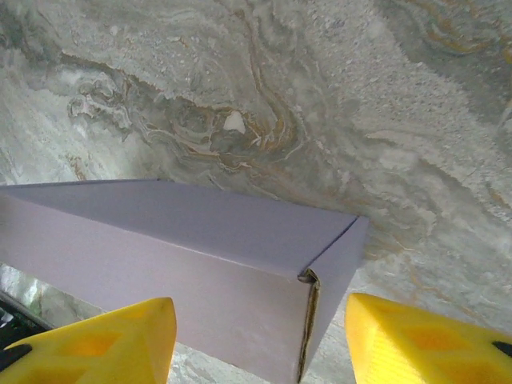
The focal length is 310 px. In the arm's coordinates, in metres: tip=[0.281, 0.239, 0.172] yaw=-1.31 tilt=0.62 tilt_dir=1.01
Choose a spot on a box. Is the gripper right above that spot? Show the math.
Box: at (254, 271)
Going straight down, the gripper lands at: (281, 294)
Error right in the picture ≈ -0.010 m
Error up in the picture ≈ 0.007 m
Picture right, in the arm's axes = (cos(yaw), sin(yaw)) = (cos(-1.31), sin(-1.31)) = (0.258, -0.966)
Picture up, in the arm's axes = (-sin(yaw), cos(yaw)) = (0.966, 0.258)
Move = error right × picture right + error up × picture up = -0.010 × (0.258, -0.966) + 0.007 × (0.966, 0.258) = (0.004, 0.011) m
New position = tip + move = (0.281, 0.239) + (0.004, 0.011) = (0.285, 0.250) m
Distance to move = √(0.004² + 0.011²) = 0.012 m
Lined up (within 0.02 m)? 0.012 < 0.02, so yes
